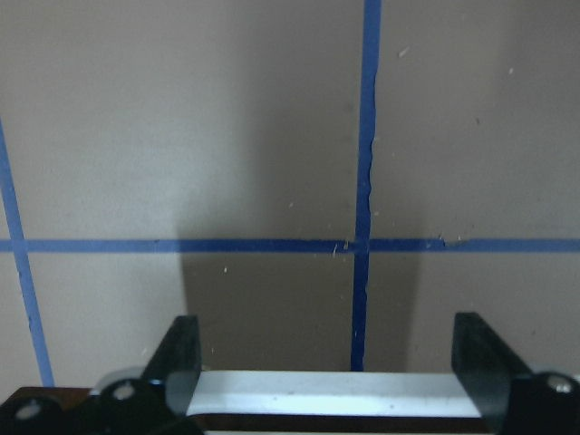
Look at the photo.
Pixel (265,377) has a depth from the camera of 7 inches.
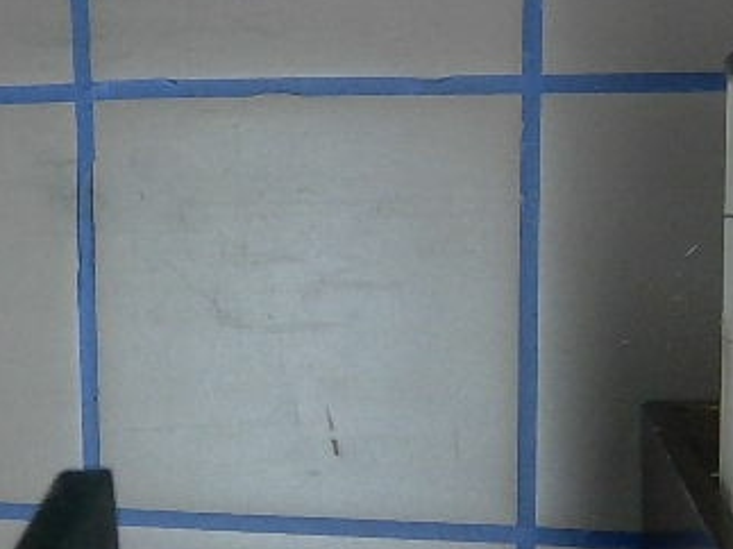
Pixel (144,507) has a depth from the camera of 23 inches.
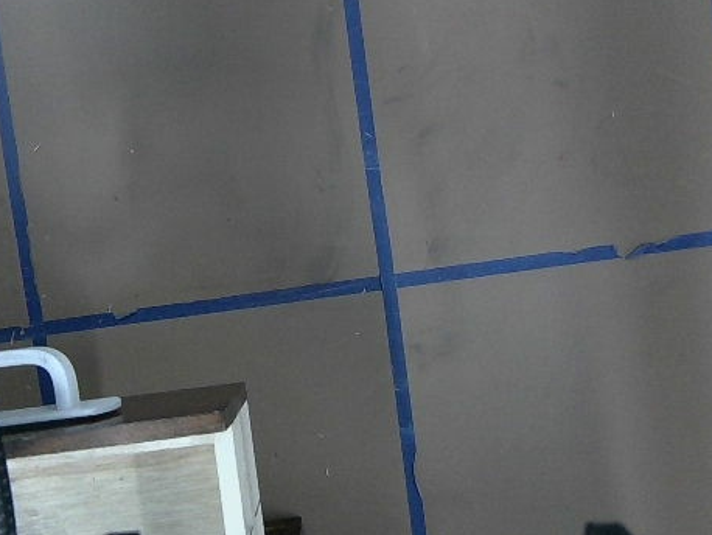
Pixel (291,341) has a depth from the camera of 19 inches.
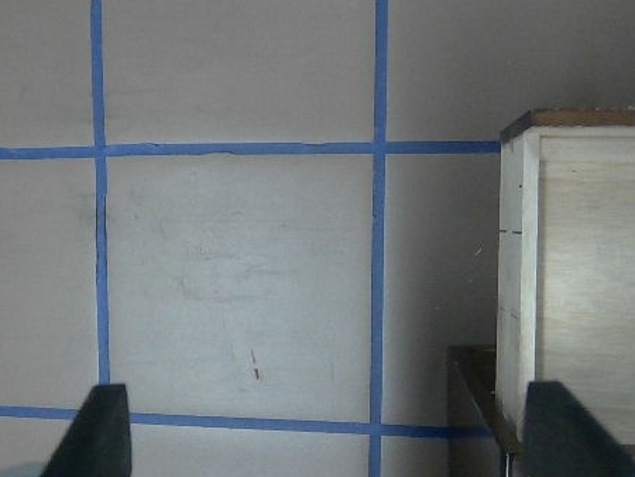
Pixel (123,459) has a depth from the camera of 5 inches.
